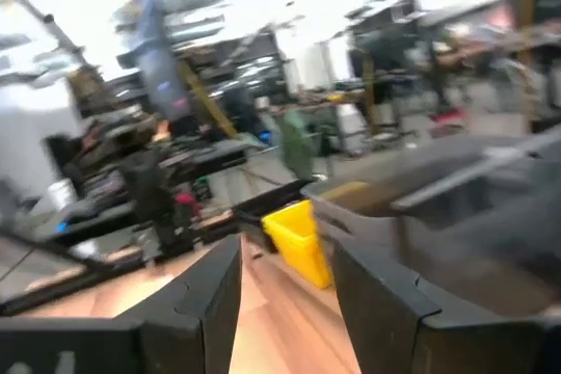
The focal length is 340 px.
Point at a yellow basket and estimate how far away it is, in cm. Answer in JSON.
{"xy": [281, 228], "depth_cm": 41.4}
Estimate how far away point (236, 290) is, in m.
0.087
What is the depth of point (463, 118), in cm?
387.5
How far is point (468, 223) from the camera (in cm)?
24.0
